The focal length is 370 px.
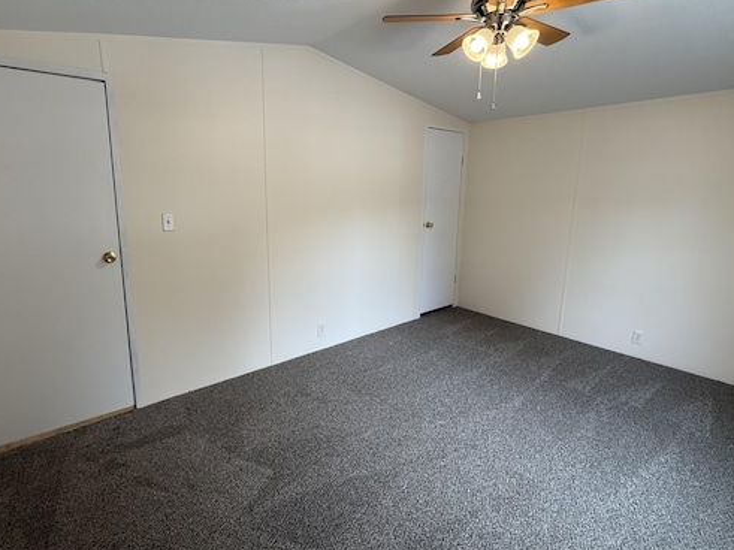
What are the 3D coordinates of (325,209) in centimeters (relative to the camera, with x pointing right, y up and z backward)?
(-37, 56, -305)

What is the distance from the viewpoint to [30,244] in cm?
184

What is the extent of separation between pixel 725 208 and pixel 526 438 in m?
2.27

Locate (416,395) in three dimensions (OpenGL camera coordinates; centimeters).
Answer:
(33, -85, -270)

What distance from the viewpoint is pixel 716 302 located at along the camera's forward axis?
2.99m

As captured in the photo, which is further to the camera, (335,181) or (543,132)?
(543,132)

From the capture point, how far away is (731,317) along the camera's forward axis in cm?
295

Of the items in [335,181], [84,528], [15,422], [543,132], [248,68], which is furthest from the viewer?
[543,132]

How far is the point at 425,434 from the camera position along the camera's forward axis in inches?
90.2

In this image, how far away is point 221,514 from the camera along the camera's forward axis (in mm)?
1653

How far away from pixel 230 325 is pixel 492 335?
2531 millimetres

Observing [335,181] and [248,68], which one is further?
[335,181]

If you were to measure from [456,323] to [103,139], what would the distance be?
3506mm

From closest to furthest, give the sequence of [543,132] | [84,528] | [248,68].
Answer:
[84,528]
[248,68]
[543,132]

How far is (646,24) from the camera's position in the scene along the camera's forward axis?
2.08 metres

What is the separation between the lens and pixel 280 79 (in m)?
2.57

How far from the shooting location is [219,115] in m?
2.35

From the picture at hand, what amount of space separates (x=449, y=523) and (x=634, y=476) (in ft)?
3.49

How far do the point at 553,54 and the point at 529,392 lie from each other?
7.65ft

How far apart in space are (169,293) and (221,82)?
1449 millimetres

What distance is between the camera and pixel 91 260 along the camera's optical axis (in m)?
2.04

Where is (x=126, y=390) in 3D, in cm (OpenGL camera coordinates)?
(-157, -74, -231)
